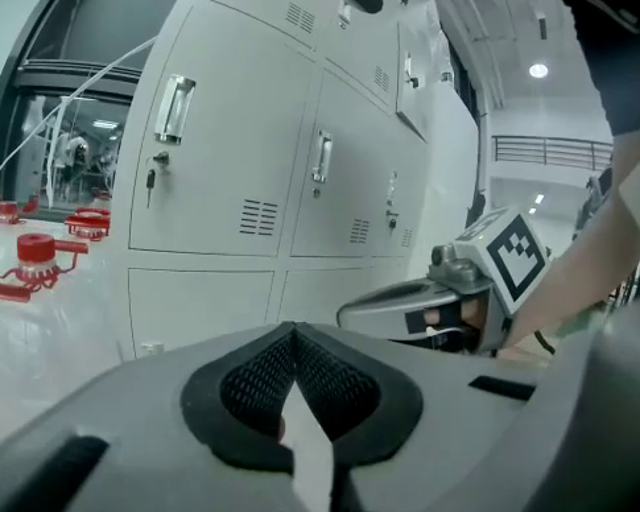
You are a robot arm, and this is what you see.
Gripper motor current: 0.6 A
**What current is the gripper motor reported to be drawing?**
The gripper motor is reported to be drawing 0.6 A.

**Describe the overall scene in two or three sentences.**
A gripper with dark, textured fingers is in the foreground, facing a bank of pale metal lockers. Clear plastic containers with red caps stand on the left by a window. On the right, a person's arm reaches in beside another device carrying a black-and-white square marker.

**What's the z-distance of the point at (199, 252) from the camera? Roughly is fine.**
around 29 cm

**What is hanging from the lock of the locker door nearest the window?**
A key

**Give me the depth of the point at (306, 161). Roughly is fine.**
around 36 cm

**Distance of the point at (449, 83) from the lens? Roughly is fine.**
around 61 cm

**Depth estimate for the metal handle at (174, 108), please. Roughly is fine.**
around 19 cm

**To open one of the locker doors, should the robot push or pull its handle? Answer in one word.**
Pull

